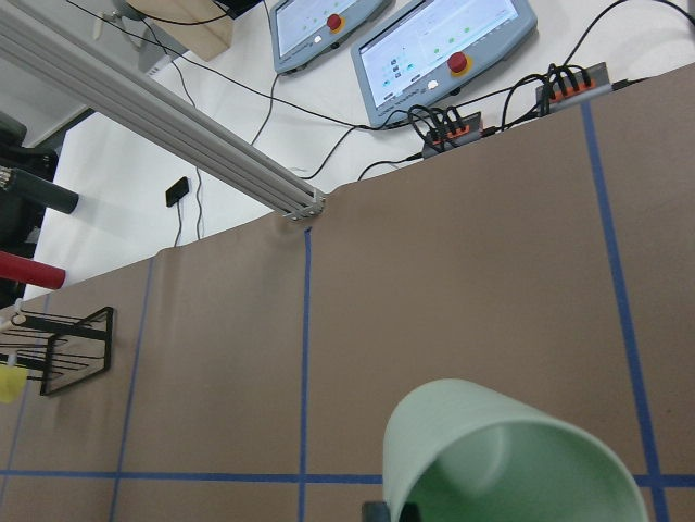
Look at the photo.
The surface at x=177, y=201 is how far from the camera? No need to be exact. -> I'd estimate 117 cm.
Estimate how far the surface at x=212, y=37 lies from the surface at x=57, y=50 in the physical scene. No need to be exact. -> Straight line: 84 cm.
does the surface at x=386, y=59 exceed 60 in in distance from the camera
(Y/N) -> N
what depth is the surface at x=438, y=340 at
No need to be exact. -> It's about 59 cm away.
